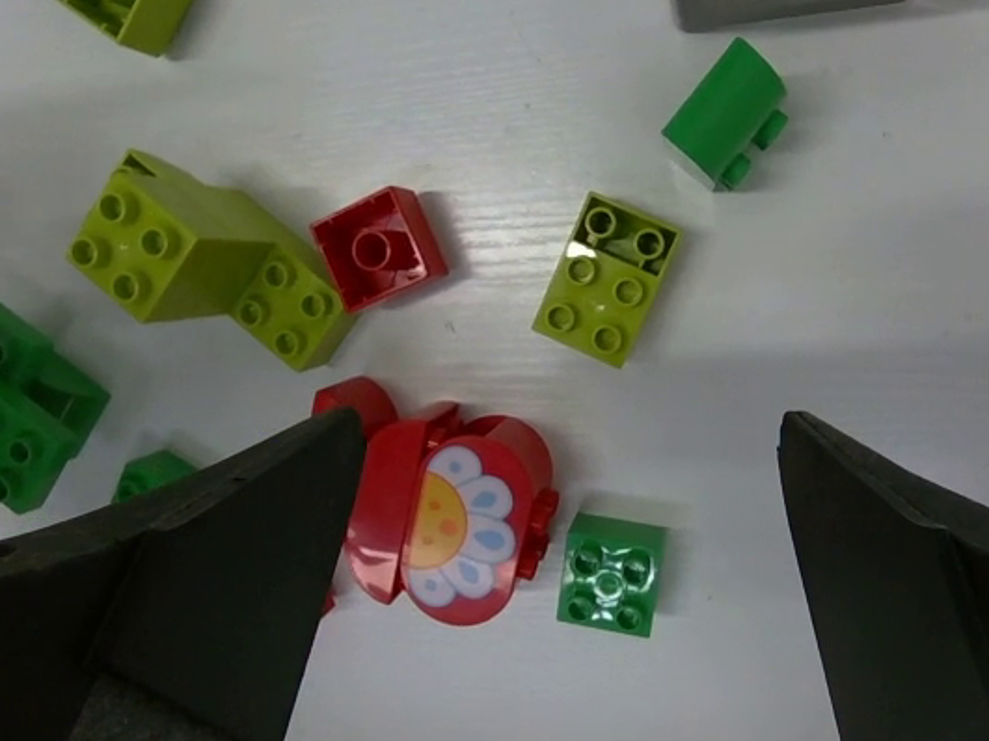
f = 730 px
Measured across, the small green brick @ (613, 553) comes to 3.1 cm.
The distance of the small green brick @ (613, 553) from the red square @ (379, 244) is about 12.6 cm.
The red square is at a depth of 23.9 cm.
The small green brick @ (613, 553) is at a depth of 23.6 cm.
